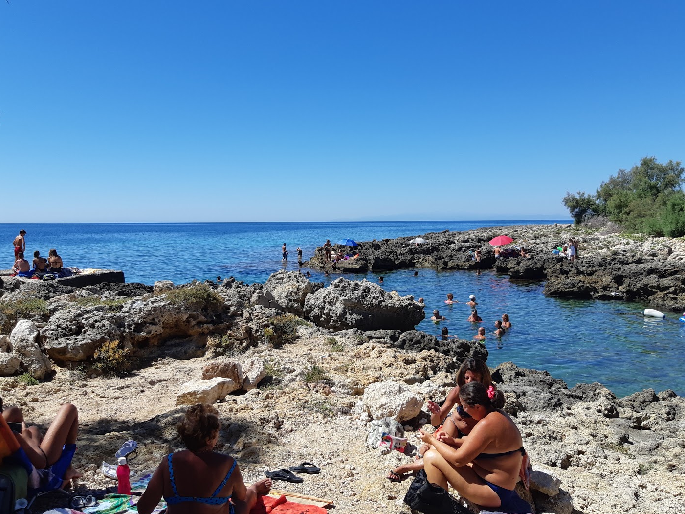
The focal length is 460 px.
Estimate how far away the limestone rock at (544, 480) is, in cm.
450.0
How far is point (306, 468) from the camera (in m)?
5.07
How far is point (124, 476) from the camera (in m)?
4.25
